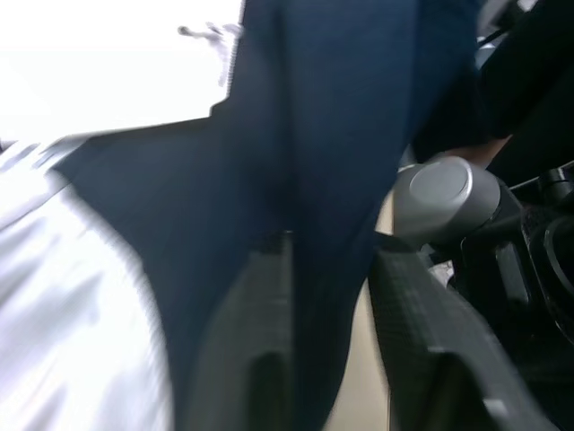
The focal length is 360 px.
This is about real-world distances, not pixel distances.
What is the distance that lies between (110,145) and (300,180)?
5.6cm

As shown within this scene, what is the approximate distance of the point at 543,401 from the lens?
3.86 inches

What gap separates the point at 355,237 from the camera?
7.4 cm

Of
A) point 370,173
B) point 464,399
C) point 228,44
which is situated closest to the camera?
point 464,399

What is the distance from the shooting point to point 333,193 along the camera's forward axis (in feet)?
0.26

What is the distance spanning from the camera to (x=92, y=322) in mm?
98

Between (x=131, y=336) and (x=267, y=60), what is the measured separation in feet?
0.27

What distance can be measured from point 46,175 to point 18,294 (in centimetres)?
3.5

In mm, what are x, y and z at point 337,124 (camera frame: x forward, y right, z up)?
(85, 12, 22)

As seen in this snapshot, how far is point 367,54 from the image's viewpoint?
3.59 inches

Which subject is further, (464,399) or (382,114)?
(382,114)

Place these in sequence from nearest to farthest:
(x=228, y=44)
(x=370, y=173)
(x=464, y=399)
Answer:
(x=464, y=399) < (x=370, y=173) < (x=228, y=44)

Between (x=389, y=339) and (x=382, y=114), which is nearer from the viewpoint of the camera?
(x=389, y=339)

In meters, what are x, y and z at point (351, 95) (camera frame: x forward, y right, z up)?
(0.087, 0.016, 0.030)

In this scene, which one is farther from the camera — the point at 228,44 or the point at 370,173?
the point at 228,44

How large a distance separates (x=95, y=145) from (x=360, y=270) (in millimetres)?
86

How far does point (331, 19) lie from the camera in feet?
0.31

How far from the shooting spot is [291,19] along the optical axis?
9.9 cm

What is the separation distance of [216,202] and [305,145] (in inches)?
1.12

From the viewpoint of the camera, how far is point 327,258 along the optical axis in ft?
0.25

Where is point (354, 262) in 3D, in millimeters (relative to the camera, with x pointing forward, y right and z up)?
(73, 14, -9)

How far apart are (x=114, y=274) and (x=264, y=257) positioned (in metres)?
0.04

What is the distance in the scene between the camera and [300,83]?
0.09 metres
